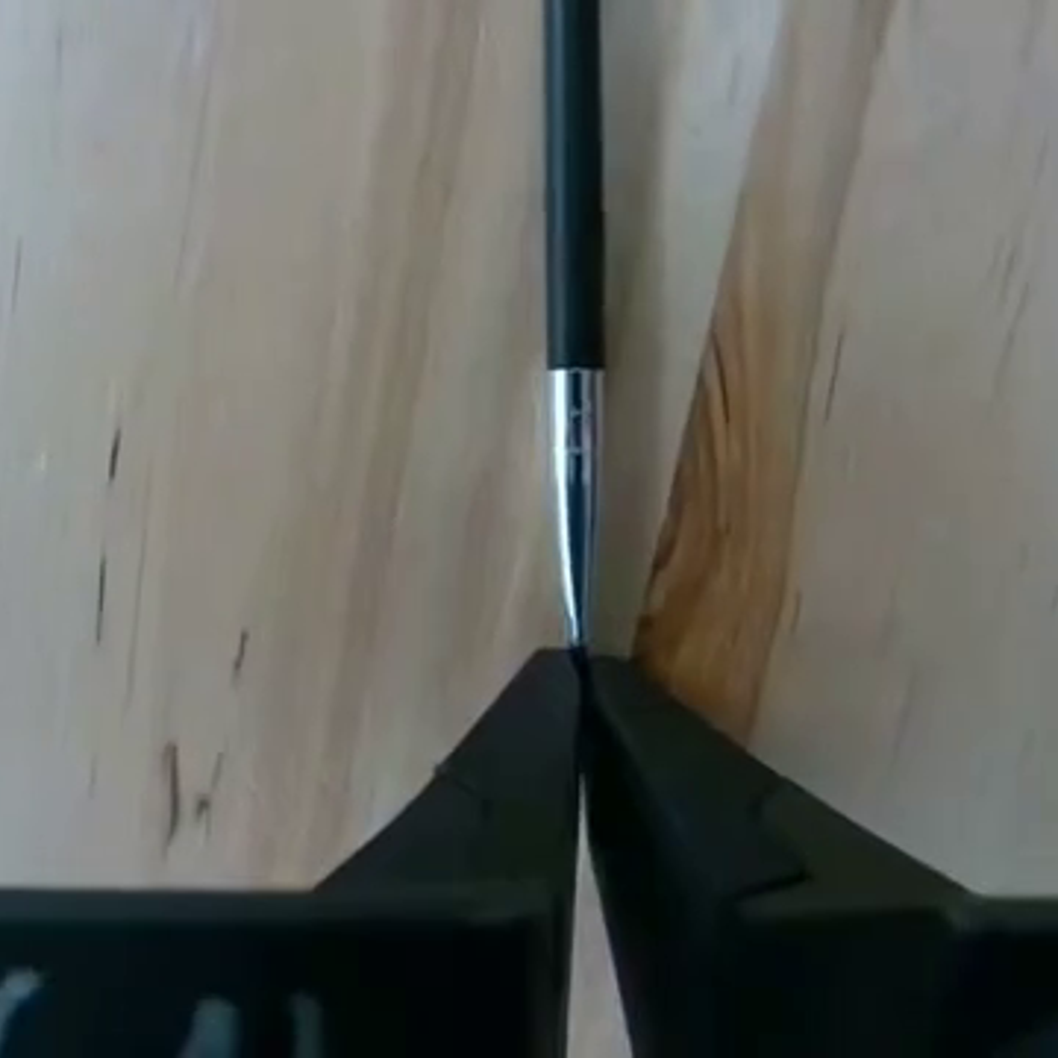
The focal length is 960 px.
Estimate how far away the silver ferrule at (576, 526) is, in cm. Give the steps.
Real span ≈ 2.7 cm
Edge pixels: (576, 371), (576, 645)
Span in the image = 645 - 371 = 274 px
Distance = focal length × real span / span in the image = 960 × 2.7 / 274 = 9.5 cm
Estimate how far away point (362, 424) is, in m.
0.098
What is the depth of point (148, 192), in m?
0.097
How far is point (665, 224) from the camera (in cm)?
9.0
